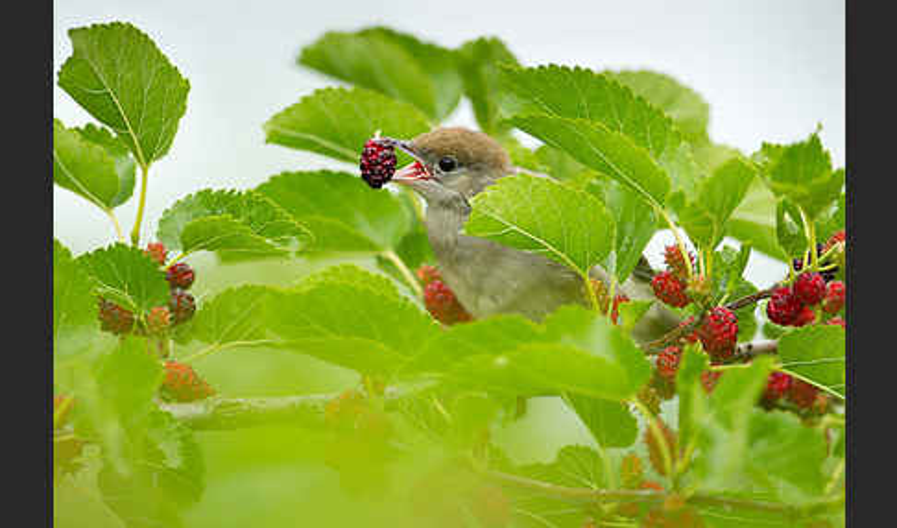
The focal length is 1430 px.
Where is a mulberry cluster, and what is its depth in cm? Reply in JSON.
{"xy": [155, 314], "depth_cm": 32.5}
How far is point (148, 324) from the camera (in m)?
0.325
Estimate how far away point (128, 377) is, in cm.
27.9
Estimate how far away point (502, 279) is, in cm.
44.9
